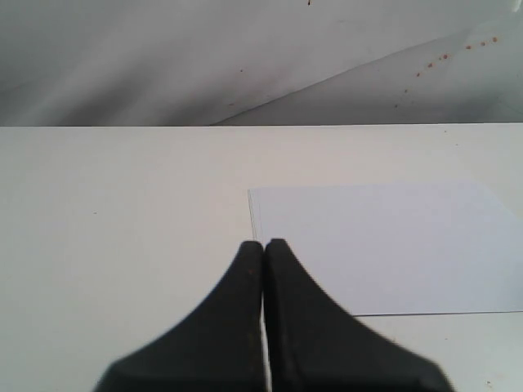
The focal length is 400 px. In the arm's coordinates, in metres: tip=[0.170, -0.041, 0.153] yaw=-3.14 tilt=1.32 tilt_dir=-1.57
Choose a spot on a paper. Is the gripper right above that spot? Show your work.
Paper: pixel (384, 246)
Going straight down, the gripper lands: below the picture
Gap right in the picture ≈ 0.146 m
Gap up in the picture ≈ 0.254 m
Picture right, in the arm's axes = (cos(yaw), sin(yaw)) = (cos(-3.14), sin(-3.14)) = (-1.000, -0.002)
Picture up, in the arm's axes = (-sin(yaw), cos(yaw)) = (0.002, -1.000)
Move = gap right · picture right + gap up · picture up = 0.146 · (-1.000, -0.002) + 0.254 · (0.002, -1.000) = (-0.145, -0.254) m
Goal = tip + move = (0.170, -0.041) + (-0.145, -0.254) = (0.025, -0.295) m
Distance to move = √((-0.145)² + (-0.254)²) = 0.292 m
Lined up (within 0.02 m)? 0.292 ≥ 0.02, so no
